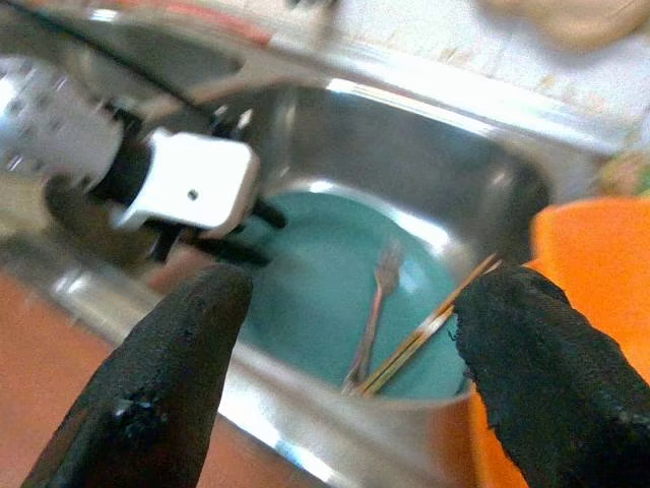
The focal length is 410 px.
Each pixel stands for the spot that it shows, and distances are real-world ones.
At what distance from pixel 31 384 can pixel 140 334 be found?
0.138m

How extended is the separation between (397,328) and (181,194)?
23.1cm

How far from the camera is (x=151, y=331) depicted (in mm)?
70

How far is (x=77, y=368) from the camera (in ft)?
0.573

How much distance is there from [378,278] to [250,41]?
1.330 ft

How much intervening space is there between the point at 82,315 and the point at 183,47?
52.1cm

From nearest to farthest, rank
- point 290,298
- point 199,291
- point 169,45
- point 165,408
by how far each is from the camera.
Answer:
point 165,408 → point 199,291 → point 290,298 → point 169,45

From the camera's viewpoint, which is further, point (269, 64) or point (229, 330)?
point (269, 64)

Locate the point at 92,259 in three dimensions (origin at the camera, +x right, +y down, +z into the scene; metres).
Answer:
(-0.131, 0.012, 0.229)

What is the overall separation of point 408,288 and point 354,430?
0.841 ft

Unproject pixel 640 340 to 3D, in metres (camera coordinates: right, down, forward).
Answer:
(0.158, 0.051, 0.202)

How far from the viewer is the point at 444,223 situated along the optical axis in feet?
1.581

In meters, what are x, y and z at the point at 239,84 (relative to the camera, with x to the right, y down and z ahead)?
(-0.097, -0.174, 0.462)

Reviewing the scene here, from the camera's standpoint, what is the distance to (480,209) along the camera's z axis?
447 millimetres

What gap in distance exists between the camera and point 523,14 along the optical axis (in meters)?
0.444

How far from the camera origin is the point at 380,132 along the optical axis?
0.494m

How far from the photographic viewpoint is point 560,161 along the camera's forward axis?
1.322 ft

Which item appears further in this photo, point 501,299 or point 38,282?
point 38,282

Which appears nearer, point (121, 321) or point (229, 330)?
point (229, 330)

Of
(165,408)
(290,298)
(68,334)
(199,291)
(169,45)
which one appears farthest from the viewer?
(169,45)

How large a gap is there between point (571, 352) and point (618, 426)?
0.042ft

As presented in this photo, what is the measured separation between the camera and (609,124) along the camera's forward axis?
1.466 feet

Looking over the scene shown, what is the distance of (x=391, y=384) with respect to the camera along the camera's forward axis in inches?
12.88
